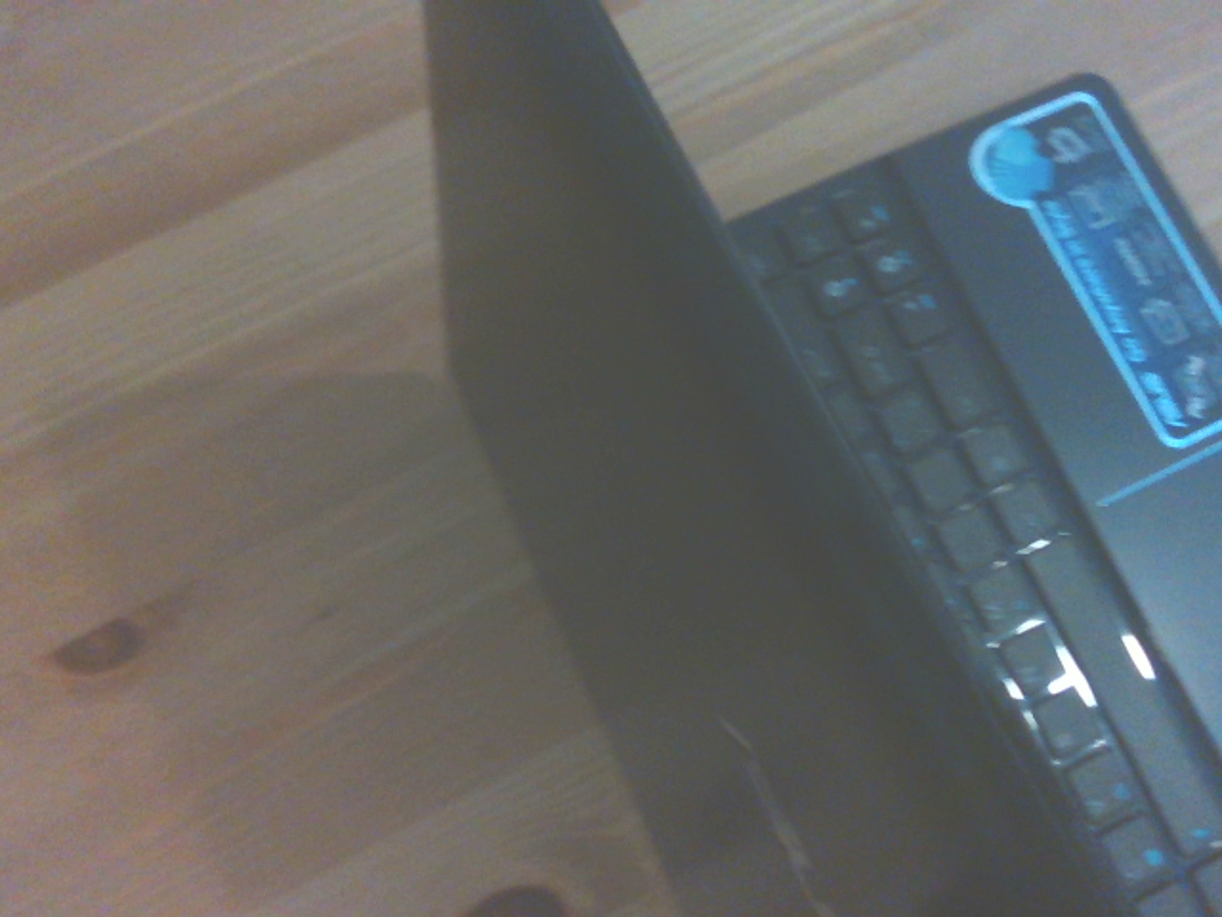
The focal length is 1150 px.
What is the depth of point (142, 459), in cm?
34.8
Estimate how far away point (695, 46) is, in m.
0.374
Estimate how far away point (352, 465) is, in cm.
34.6
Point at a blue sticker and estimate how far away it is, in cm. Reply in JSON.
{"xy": [1117, 230], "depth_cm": 35.3}
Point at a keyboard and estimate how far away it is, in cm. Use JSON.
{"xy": [955, 499], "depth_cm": 33.5}
